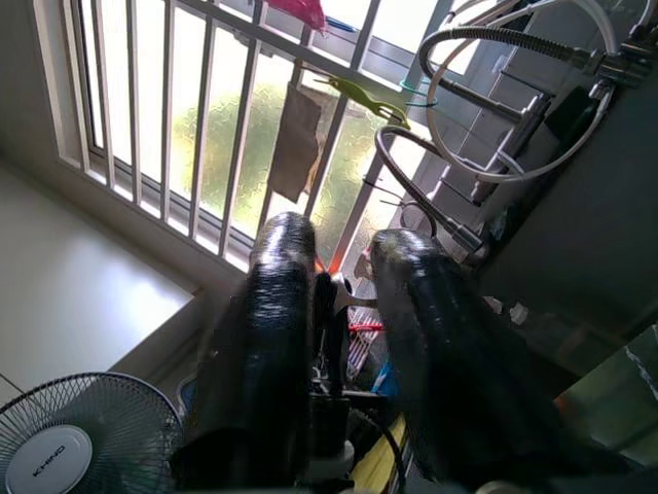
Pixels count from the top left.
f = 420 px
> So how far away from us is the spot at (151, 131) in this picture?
~116.2 centimeters
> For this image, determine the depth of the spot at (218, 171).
~110.9 centimeters
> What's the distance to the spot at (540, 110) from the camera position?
~55.6 centimeters
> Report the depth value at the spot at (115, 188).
~128.2 centimeters
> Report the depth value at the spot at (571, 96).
~55.1 centimeters
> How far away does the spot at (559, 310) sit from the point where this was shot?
~62.2 centimeters
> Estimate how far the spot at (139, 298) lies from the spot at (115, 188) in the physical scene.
~36.4 centimeters
